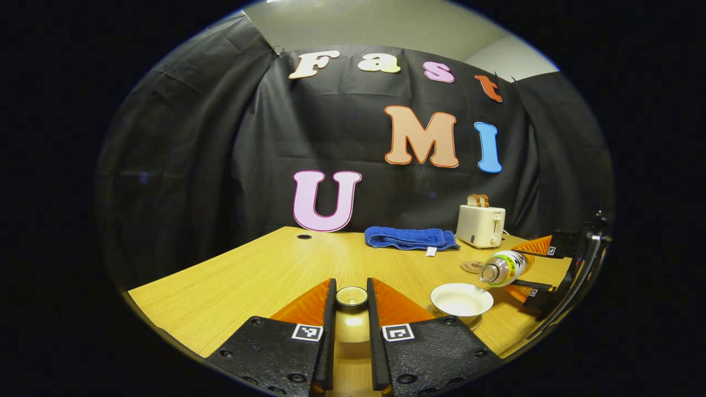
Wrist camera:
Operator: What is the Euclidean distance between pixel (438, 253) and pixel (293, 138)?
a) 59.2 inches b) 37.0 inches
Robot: b) 37.0 inches
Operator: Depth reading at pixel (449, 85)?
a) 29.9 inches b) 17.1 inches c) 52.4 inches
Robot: a) 29.9 inches
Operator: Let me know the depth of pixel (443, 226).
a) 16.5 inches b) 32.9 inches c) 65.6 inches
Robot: b) 32.9 inches
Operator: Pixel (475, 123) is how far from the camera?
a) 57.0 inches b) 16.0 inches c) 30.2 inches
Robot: c) 30.2 inches
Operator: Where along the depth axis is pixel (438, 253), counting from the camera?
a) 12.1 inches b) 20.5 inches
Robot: b) 20.5 inches
